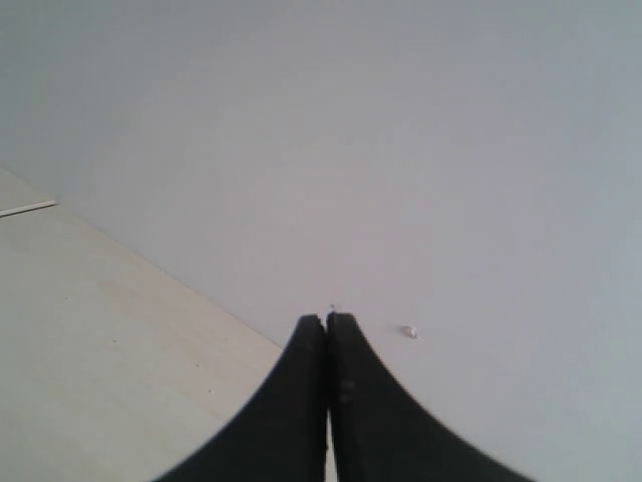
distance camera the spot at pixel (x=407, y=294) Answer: 26.6 inches.
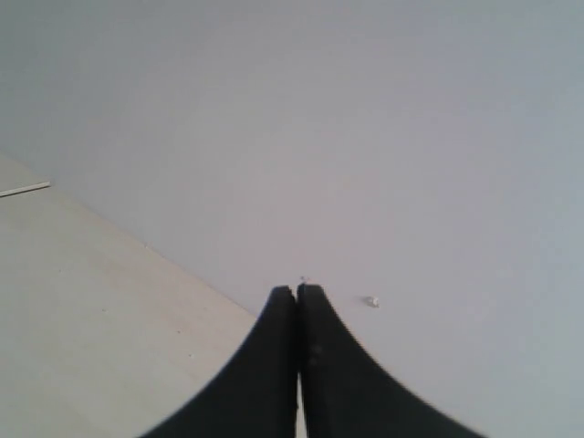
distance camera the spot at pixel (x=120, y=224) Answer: 28.0 inches.
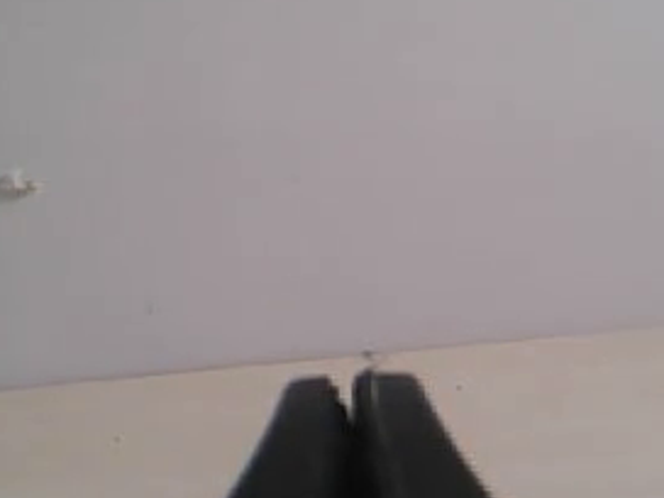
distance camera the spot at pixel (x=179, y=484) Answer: 25.1 inches.
